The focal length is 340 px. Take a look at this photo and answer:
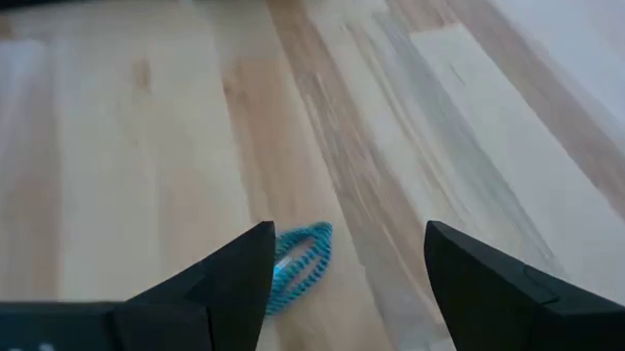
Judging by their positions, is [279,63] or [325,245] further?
[279,63]

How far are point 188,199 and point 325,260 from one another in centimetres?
7.5

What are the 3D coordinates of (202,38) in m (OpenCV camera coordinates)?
(-0.075, -0.095, 0.233)

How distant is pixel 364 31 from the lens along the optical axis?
0.767 feet

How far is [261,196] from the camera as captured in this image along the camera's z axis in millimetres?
169

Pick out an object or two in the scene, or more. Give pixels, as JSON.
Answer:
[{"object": "teal cable", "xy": [301, 254]}]

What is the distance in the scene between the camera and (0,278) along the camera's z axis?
0.150 metres

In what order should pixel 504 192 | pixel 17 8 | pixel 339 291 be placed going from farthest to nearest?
pixel 17 8 > pixel 504 192 > pixel 339 291

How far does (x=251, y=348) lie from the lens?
3.23 inches

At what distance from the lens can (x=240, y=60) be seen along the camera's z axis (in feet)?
0.723

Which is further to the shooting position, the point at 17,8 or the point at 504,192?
the point at 17,8

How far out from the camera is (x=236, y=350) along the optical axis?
0.071m

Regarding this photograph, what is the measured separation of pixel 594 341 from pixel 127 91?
23.5 centimetres

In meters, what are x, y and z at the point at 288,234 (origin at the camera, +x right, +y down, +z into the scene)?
(-0.011, 0.026, 0.151)

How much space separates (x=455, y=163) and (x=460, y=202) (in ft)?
0.077

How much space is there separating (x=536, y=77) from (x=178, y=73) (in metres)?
0.226

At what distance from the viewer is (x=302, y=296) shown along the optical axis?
14.4 cm

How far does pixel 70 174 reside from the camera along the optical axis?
7.01 inches
